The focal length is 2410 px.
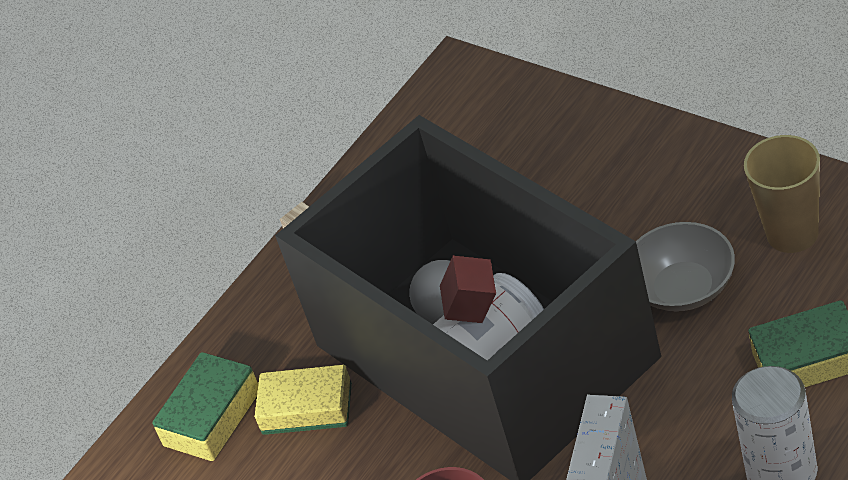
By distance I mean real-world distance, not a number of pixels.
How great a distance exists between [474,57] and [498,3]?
1.11 meters

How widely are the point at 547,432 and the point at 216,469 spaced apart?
344mm

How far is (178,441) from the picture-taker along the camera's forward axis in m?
2.41

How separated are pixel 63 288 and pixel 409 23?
704mm

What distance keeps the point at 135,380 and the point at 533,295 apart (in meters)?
1.20

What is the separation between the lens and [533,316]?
236.3cm

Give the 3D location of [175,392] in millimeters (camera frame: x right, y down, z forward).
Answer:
(-250, 154, 2425)

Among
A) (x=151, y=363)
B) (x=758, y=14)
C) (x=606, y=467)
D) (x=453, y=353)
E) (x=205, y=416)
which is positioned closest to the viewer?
(x=606, y=467)

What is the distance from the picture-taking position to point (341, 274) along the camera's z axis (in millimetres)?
2304

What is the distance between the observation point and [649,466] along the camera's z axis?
2285 mm

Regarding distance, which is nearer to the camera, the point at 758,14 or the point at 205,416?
the point at 205,416

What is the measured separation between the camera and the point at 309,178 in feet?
11.95

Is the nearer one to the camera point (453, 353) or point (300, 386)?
point (453, 353)

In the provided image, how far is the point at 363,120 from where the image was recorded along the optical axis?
12.151 feet

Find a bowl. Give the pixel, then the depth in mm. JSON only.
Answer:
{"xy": [684, 265], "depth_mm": 2442}

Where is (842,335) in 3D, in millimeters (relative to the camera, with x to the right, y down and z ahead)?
(399, 91, 2295)

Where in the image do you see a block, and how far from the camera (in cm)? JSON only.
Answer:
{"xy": [467, 289], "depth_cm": 230.0}

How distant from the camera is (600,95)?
8.665 feet

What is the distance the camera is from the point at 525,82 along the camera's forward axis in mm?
2681
